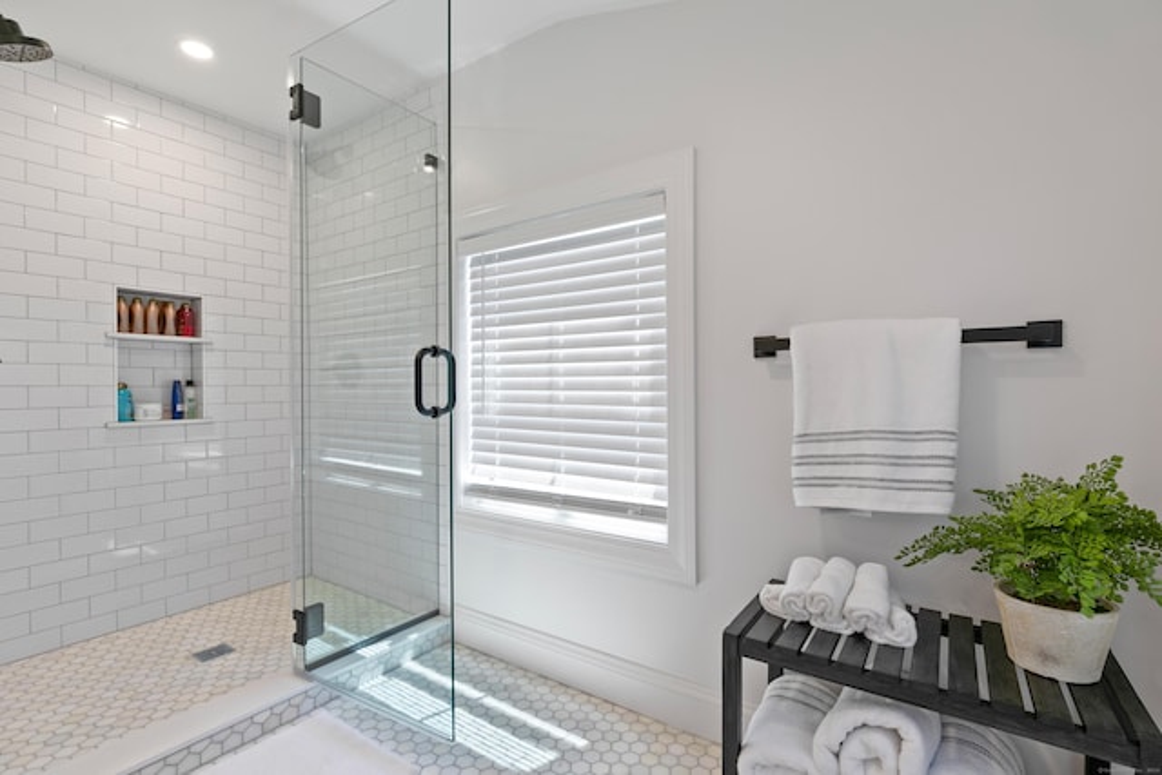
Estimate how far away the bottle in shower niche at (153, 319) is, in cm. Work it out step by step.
Edge pixels: (153, 298), (153, 335)
Physical size ≈ 17.3 cm
Size in pixels = 335 − 298 = 37 px
Focal length ≈ 560 px
Distance = focal length × physical size / size in pixels = 560 × 17.3 / 37 = 261.8 cm
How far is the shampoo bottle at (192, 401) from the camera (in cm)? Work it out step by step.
Edge pixels: (190, 379), (192, 419)
Physical size ≈ 20.3 cm
Size in pixels = √((192 − 190)² + (419 − 379)²) = 40 px
Distance = focal length × physical size / size in pixels = 560 × 20.3 / 40 = 284.2 cm
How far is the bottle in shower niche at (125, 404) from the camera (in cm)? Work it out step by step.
Edge pixels: (125, 382), (125, 422)
Physical size ≈ 18.6 cm
Size in pixels = 422 − 382 = 40 px
Distance = focal length × physical size / size in pixels = 560 × 18.6 / 40 = 260.4 cm
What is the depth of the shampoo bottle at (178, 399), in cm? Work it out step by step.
Edge pixels: (177, 379), (177, 419)
Physical size ≈ 20.0 cm
Size in pixels = 419 − 379 = 40 px
Distance = focal length × physical size / size in pixels = 560 × 20.0 / 40 = 280.0 cm
